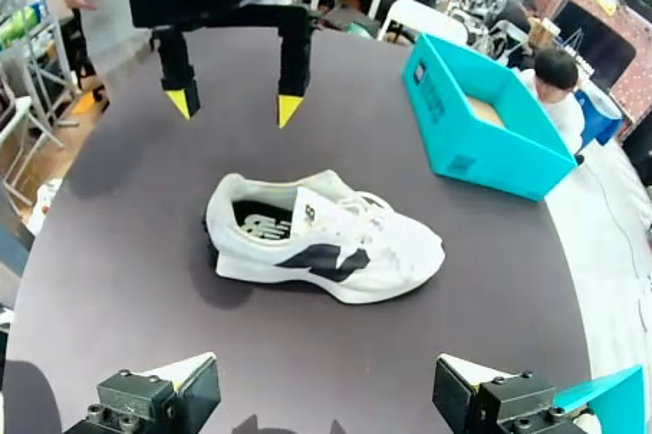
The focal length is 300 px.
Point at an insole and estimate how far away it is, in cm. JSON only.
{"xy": [264, 220], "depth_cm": 34.2}
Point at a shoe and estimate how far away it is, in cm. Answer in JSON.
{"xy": [328, 234], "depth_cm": 29.6}
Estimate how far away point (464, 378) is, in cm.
8.4
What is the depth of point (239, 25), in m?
0.155
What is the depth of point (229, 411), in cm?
27.7
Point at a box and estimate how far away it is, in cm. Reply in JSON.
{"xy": [519, 155], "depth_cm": 44.6}
